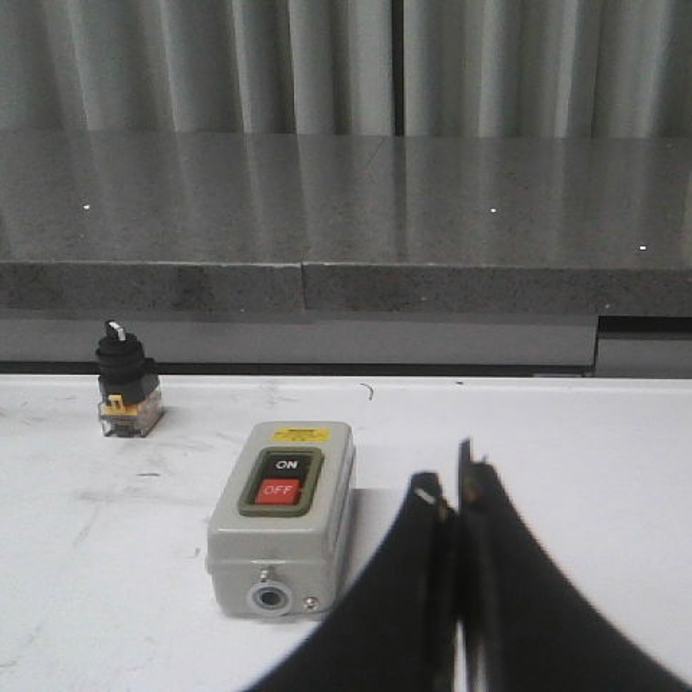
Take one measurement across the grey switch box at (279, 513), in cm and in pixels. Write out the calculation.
True size ≈ 10.4 cm
Edges: (270, 619), (288, 423)
Apparent size = √((288 - 270)² + (619 - 423)²) = 197 px
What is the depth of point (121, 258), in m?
0.525
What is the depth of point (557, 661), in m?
0.065
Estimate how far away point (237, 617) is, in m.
0.336
